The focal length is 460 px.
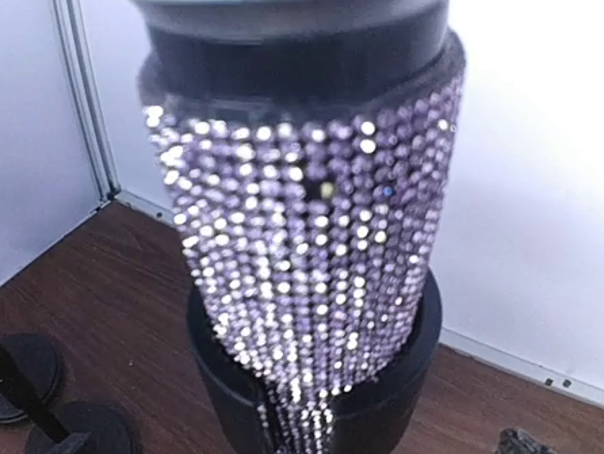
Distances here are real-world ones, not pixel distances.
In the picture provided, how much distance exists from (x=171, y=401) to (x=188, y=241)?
1.311ft

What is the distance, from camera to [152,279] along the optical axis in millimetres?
532

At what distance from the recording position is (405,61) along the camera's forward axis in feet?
0.14

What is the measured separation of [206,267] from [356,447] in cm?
5.1

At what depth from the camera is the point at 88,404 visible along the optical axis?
1.250 ft

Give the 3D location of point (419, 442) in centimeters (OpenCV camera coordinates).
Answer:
(10.8, 19.7, 38.0)

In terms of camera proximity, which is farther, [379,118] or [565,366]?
[565,366]

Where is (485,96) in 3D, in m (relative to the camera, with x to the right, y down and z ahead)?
(0.146, -0.102, 0.335)

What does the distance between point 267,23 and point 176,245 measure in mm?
565

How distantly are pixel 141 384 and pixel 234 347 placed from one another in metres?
0.40

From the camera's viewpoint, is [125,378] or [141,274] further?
[141,274]

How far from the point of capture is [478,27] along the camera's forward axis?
1.008 ft

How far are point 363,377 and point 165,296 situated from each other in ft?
1.55

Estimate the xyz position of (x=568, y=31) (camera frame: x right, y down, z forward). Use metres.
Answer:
(0.192, -0.139, 0.272)

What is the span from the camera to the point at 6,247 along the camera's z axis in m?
0.55

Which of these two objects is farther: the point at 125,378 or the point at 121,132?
the point at 121,132

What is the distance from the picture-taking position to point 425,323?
0.272 ft

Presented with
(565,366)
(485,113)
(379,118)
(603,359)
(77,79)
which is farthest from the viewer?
(77,79)

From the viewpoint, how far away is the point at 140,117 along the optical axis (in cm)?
56.8

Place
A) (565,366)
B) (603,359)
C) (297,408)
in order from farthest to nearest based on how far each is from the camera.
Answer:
(565,366) > (603,359) > (297,408)

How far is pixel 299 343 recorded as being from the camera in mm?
64

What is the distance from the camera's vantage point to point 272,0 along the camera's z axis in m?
0.04

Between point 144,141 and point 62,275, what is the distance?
0.686ft
